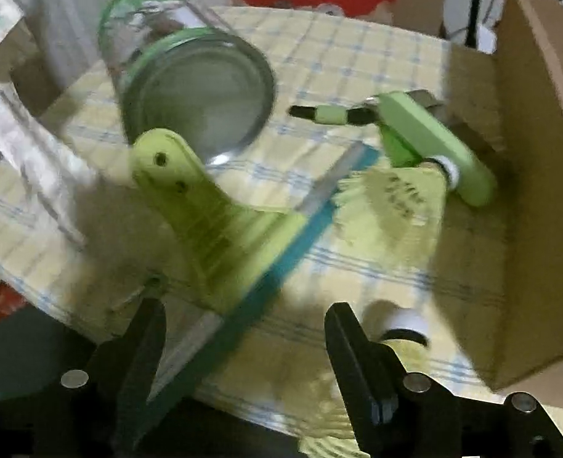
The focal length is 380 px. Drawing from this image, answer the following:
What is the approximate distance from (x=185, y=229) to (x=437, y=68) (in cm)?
27.8

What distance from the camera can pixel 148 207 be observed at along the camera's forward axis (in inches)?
9.27

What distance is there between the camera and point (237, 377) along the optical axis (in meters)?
0.173

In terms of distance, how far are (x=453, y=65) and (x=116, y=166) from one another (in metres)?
0.323

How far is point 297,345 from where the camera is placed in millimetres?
183

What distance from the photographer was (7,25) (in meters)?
0.127

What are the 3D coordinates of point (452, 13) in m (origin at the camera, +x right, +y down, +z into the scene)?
(0.509, -0.604, 0.885)

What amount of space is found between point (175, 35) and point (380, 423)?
199 millimetres

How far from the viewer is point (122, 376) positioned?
7.3 cm

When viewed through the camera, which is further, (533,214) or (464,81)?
(464,81)

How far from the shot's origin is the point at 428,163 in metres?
0.212

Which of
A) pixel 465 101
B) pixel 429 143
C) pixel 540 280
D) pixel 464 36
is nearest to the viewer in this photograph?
pixel 540 280

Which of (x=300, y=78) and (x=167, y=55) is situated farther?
(x=300, y=78)

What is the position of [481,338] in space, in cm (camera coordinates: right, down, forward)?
(10.9, 6.0, 18.0)

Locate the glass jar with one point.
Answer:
(187,77)

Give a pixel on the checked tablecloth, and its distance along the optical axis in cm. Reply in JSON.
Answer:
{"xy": [347, 59], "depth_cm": 32.7}

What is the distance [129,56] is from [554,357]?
26.2 centimetres

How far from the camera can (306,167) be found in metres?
0.251

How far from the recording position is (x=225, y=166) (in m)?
0.254
